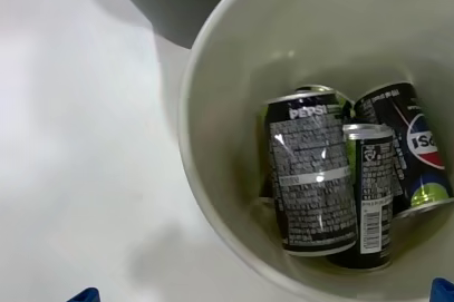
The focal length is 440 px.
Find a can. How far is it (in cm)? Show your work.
Position in the image: (421, 175)
Edges: (381, 87), (427, 211)
Size in the image = √((427 - 381)² + (211 - 87)²) = 132 px
True size ≈ 10.5 cm
Depth = focal length × true size / size in the image = 440 × 10.5 / 132 = 35.0 cm
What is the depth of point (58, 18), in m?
0.526
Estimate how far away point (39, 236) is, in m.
0.468
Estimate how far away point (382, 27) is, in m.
0.315
